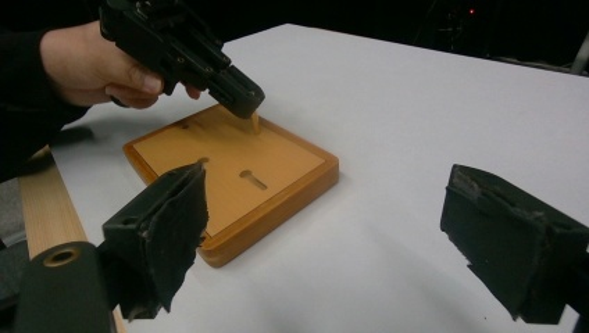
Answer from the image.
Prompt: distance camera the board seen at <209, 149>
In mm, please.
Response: 266 mm

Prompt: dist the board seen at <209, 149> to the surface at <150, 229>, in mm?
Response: 210 mm

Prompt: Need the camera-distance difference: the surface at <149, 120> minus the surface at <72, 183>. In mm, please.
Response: 88 mm

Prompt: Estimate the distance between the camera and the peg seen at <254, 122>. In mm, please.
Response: 273 mm

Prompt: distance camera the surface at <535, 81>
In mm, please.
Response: 355 mm

